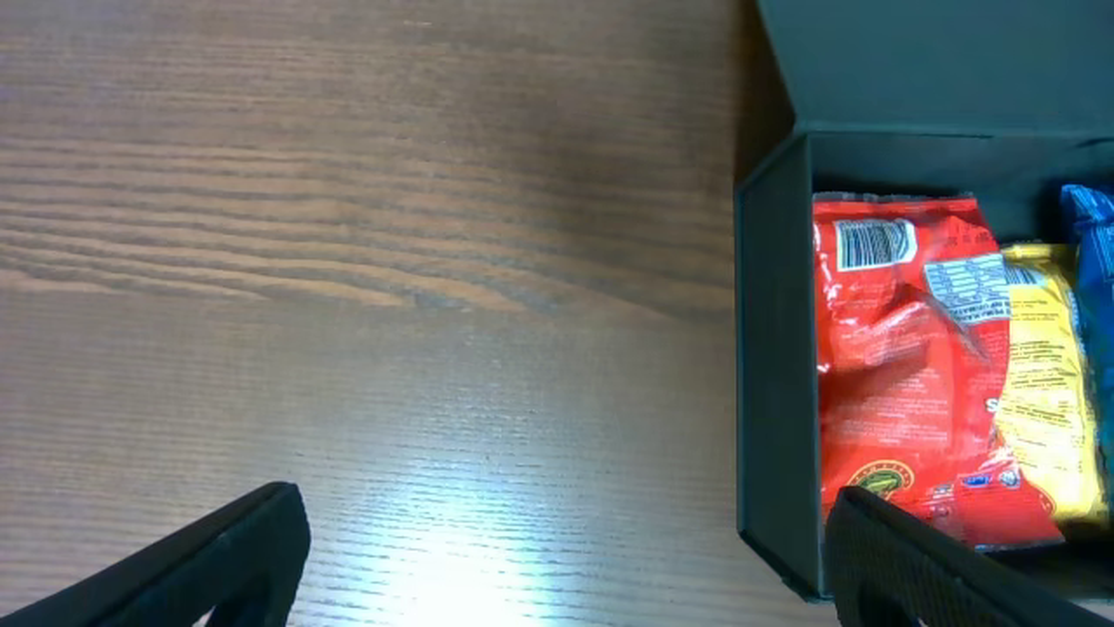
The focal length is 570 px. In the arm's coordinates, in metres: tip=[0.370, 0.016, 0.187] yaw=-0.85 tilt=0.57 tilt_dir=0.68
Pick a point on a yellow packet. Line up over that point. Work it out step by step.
Yellow packet: at (1046, 411)
Going straight down, the gripper lands at: (549, 424)
Error right in the image ≈ 0.219 m
Error up in the image ≈ 0.010 m
Image right, in the arm's axes = (cos(yaw), sin(yaw)) = (cos(-0.85), sin(-0.85)) = (0.660, -0.751)
Image up, in the arm's axes = (-sin(yaw), cos(yaw)) = (0.751, 0.660)
Move = error right × image right + error up × image up = 0.219 × (0.660, -0.751) + 0.010 × (0.751, 0.660) = (0.152, -0.158) m
Target = tip + move = (0.370, 0.016) + (0.152, -0.158) = (0.522, -0.142) m
Distance to move = √(0.152² + (-0.158)²) = 0.219 m
Lined up already (within 0.02 m)? 0.219 ≥ 0.02, so no
